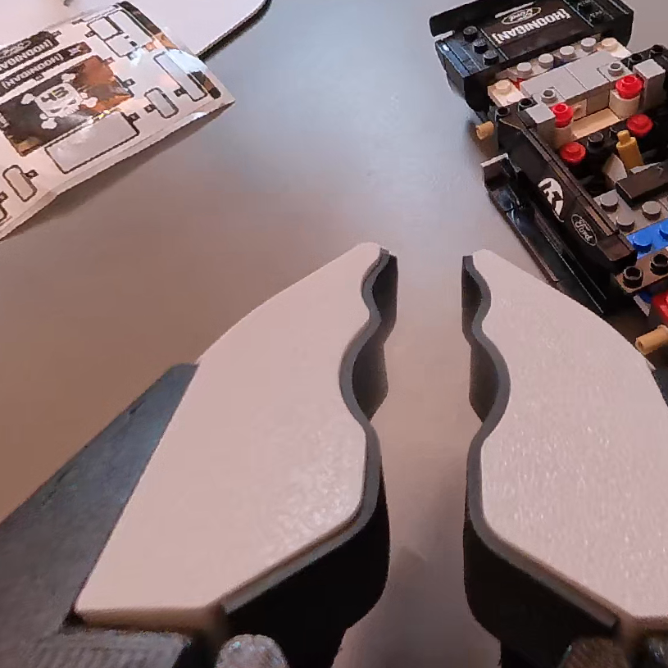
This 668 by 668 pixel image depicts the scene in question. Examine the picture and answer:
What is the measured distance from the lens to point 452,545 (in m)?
0.159

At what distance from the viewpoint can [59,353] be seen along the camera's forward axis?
22.6 cm

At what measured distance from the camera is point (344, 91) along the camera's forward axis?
0.863 feet

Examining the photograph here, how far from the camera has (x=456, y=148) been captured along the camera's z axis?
23.0 cm

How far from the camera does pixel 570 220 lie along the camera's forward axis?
173 millimetres

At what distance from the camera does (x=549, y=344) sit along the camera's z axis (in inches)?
3.74
